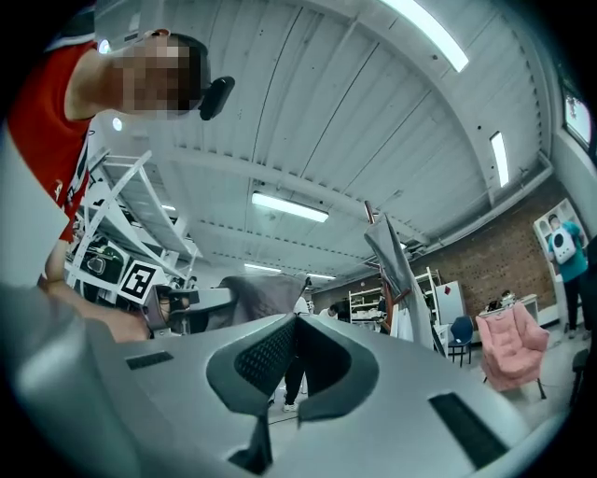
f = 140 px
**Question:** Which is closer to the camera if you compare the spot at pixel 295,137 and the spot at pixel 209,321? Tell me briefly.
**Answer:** The spot at pixel 209,321, by the look of it.

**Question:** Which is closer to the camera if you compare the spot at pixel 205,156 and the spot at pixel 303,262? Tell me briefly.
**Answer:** The spot at pixel 205,156, by the look of it.

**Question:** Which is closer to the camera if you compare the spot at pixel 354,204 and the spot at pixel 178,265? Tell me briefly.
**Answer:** The spot at pixel 354,204, by the look of it.

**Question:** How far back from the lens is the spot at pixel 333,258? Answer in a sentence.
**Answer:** Its depth is about 4.21 m.

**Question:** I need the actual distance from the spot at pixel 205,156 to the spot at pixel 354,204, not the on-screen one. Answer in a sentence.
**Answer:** It comes to 2.35 m.

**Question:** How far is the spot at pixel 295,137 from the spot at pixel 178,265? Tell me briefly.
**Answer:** About 5.57 m, straight-line.

